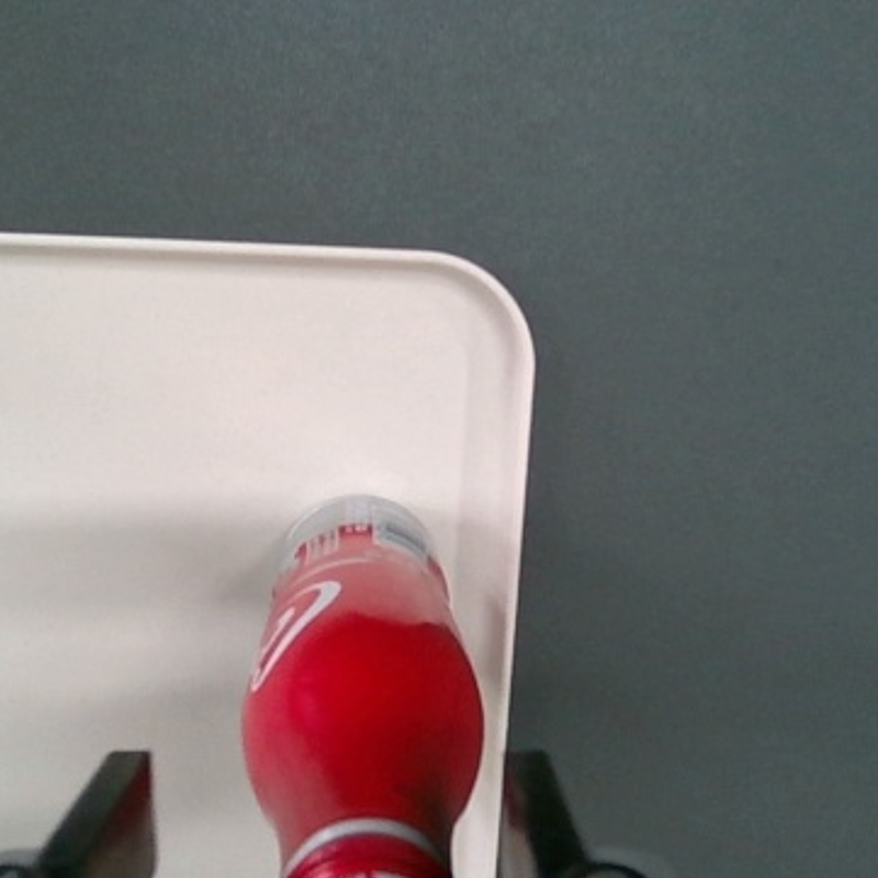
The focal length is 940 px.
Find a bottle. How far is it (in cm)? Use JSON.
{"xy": [356, 798], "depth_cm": 15.2}
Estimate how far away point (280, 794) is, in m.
0.164
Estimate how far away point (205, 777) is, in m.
0.313
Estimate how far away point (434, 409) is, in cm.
29.3
